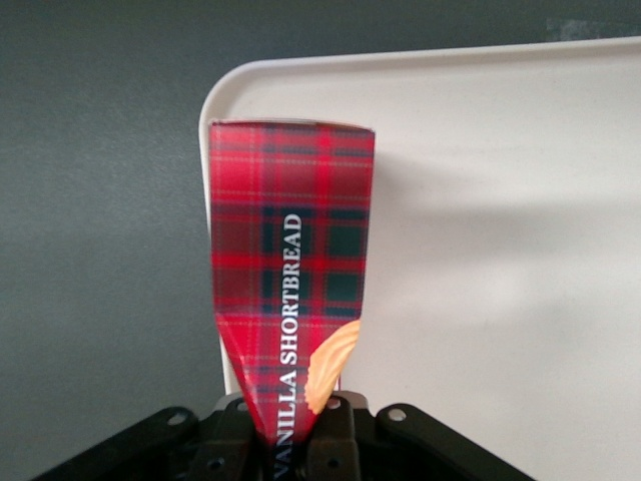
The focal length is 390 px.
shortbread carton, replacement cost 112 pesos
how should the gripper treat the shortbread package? grip lightly, don't crush it
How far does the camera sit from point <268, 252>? About 102 millimetres from the camera.
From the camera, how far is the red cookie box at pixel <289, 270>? Approximately 103 millimetres.
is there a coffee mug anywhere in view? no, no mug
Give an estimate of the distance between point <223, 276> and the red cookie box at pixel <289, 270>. ~18 millimetres
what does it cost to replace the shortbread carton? Replacing it costs 112 pesos.
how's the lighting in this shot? dim and soft, with faint shadows
